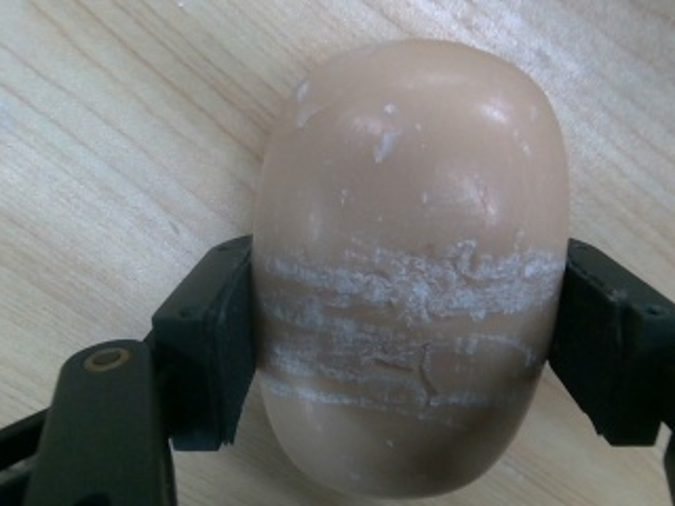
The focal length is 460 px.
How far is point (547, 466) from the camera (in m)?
0.124
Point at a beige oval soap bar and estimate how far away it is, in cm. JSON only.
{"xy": [412, 232], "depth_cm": 6.9}
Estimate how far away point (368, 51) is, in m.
0.071
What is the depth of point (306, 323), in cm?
7.6
